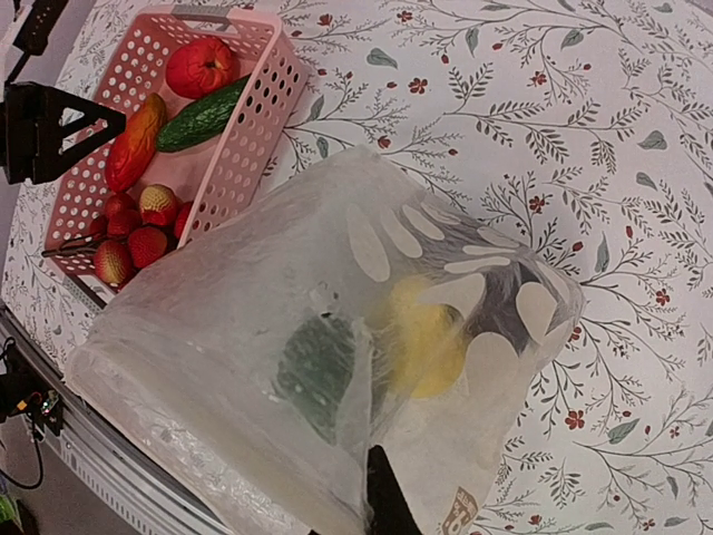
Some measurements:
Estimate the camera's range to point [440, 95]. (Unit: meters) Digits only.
0.298
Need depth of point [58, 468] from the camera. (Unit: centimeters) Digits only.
43.3
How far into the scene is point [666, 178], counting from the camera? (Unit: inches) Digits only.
9.7
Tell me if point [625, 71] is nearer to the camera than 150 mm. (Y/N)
N.
